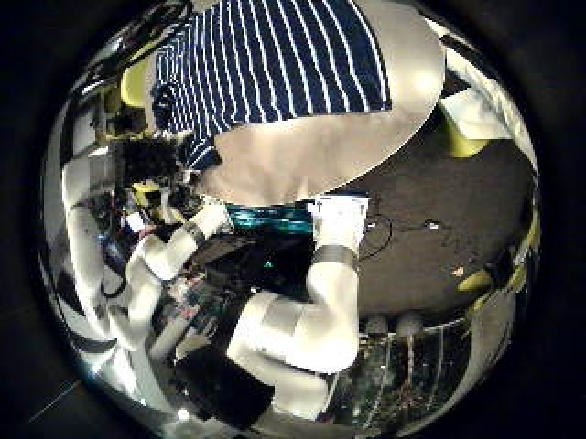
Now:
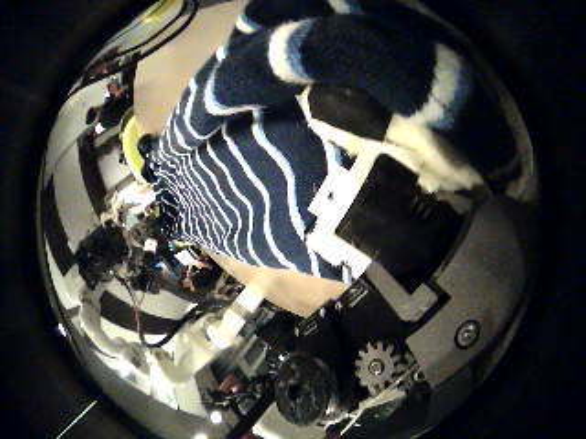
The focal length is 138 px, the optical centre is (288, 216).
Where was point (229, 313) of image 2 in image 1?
[179, 231]
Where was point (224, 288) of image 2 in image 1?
hidden
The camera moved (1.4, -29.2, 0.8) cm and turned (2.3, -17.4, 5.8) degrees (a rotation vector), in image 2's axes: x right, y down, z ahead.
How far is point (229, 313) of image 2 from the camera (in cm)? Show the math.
Match in image 1: (179, 231)
Lens distortion: too large to triangulate
Depth by eye: about 45.0 cm
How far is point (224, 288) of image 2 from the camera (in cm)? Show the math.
Match in image 1: hidden, so can't triangulate
Depth by eye: about 145.4 cm
